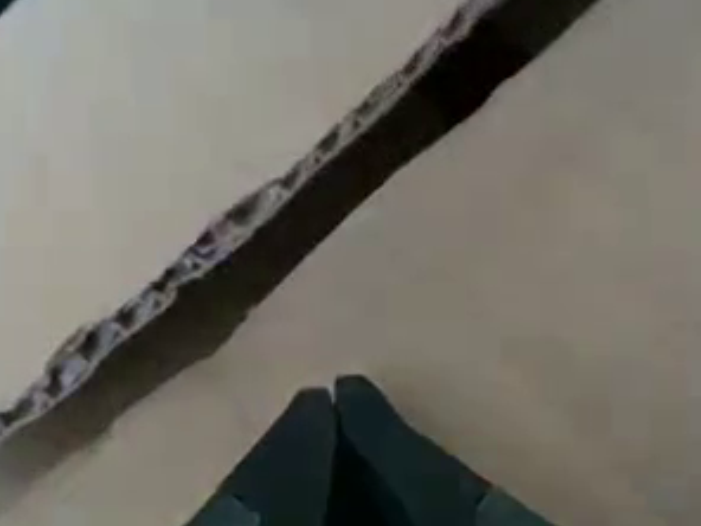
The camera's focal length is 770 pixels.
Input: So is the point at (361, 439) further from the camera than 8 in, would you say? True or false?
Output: false
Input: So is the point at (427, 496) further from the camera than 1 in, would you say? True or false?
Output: true
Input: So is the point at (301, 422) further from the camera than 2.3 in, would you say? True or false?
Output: true
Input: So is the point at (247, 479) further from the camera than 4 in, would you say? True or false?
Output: false
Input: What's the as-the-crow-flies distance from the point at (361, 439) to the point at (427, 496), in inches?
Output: 0.6 in
